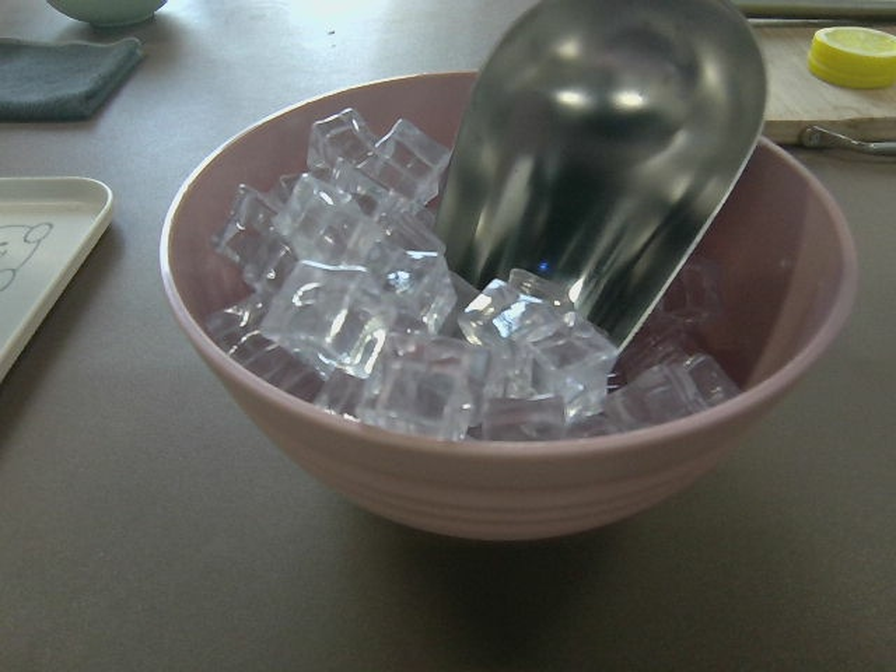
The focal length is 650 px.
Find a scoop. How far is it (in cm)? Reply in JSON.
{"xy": [611, 126], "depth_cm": 21.3}
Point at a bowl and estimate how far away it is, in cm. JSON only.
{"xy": [779, 238], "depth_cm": 21.3}
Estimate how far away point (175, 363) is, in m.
0.288
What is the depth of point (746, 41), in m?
0.202
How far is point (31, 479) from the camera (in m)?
0.245
